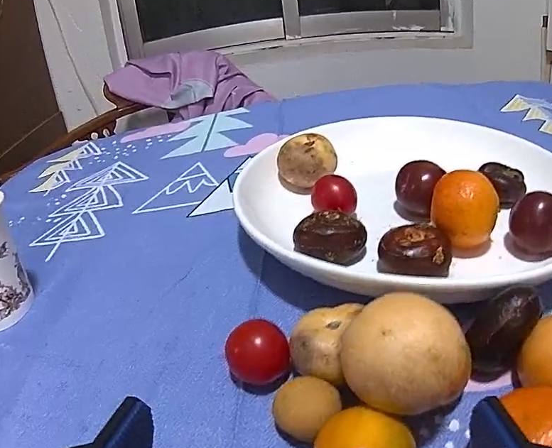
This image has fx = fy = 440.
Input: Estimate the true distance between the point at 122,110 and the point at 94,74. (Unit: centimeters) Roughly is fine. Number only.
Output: 34
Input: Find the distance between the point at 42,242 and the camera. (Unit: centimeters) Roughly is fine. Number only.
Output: 37
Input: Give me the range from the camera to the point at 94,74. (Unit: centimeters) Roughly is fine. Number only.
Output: 130
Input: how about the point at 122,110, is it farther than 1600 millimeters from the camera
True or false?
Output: False
